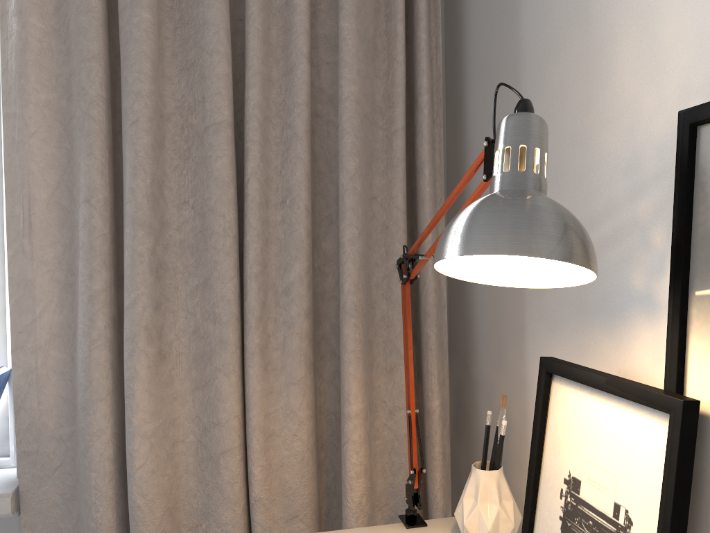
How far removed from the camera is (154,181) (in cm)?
112

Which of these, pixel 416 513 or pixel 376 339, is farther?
pixel 376 339

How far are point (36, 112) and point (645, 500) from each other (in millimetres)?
1126

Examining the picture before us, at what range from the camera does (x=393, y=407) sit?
1225 millimetres

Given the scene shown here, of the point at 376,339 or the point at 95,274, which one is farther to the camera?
the point at 376,339

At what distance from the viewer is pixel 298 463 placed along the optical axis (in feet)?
3.89

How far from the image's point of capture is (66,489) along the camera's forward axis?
3.78 ft

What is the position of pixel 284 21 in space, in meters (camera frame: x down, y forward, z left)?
(-0.48, 1.22, 0.14)

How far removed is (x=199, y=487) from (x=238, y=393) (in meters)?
0.19

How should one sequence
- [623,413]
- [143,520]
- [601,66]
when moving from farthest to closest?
[143,520], [601,66], [623,413]

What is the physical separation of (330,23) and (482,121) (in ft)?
1.23

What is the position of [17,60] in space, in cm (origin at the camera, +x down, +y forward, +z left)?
(-36, 110, 61)

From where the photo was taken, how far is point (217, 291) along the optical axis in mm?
1152

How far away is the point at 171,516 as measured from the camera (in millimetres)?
1126

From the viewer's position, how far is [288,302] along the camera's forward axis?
1196 millimetres

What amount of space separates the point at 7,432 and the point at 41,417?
227mm

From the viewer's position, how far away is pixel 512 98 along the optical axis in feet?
3.56

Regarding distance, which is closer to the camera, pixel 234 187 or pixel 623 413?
pixel 623 413

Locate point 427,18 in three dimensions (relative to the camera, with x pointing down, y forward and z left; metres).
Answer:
(-0.50, 1.24, -0.15)

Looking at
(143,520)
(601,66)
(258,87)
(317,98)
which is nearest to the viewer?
(601,66)

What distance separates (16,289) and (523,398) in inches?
36.8

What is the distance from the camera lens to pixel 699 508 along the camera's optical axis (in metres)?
0.58

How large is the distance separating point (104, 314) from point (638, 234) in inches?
34.8
